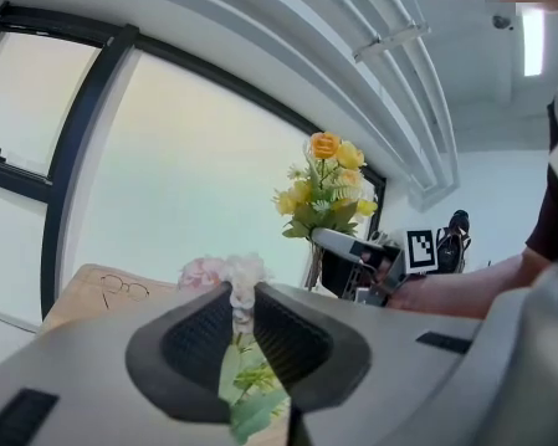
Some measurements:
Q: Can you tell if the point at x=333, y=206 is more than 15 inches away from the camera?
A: no
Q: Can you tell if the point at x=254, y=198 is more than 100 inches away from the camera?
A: no
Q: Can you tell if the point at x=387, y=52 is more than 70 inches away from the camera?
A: no
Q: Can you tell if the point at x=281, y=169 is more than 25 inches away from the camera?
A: yes
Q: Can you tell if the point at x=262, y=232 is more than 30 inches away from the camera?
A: yes
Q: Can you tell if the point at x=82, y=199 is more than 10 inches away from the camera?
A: yes
